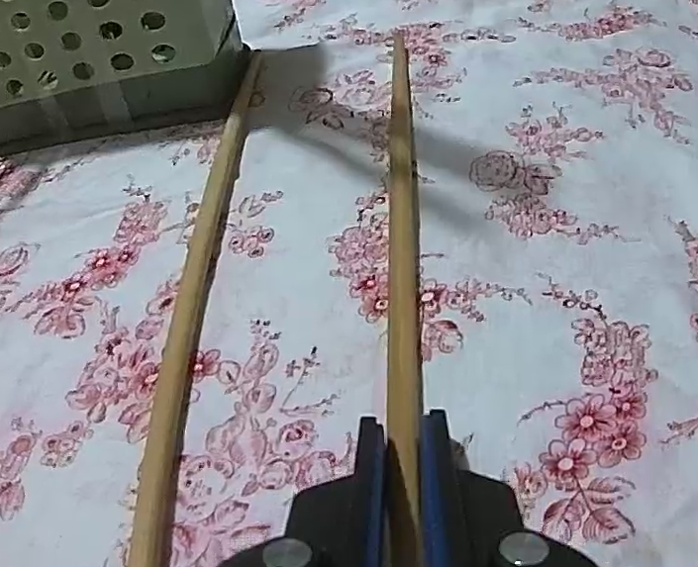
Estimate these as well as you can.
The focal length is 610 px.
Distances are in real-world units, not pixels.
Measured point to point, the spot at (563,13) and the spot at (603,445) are 22.5 centimetres apart.
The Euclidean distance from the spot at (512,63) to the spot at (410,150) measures 7.5 centimetres.
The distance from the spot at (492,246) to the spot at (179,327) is 9.0 centimetres.
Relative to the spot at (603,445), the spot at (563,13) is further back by 14.0 centimetres.
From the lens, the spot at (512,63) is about 23.5 centimetres away.
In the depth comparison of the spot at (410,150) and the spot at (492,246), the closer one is the spot at (492,246).
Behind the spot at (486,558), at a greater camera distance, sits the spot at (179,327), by 8.3 centimetres.
